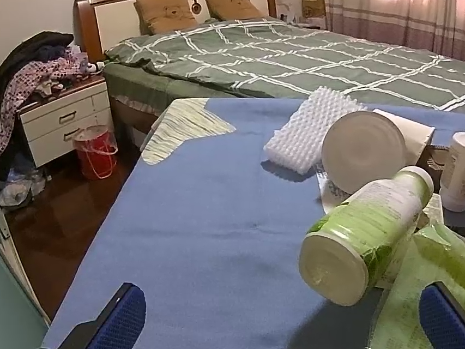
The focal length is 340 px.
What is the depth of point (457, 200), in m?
0.340
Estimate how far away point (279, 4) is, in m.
3.063
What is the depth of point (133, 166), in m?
1.800
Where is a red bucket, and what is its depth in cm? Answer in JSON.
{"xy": [94, 145], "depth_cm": 164.4}
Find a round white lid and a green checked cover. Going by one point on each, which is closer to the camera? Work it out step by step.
Round white lid: at (363, 148), depth ~ 35.6 cm
Green checked cover: at (263, 56), depth ~ 172.5 cm
Comparison: 35.6 < 172.5
Answer: round white lid
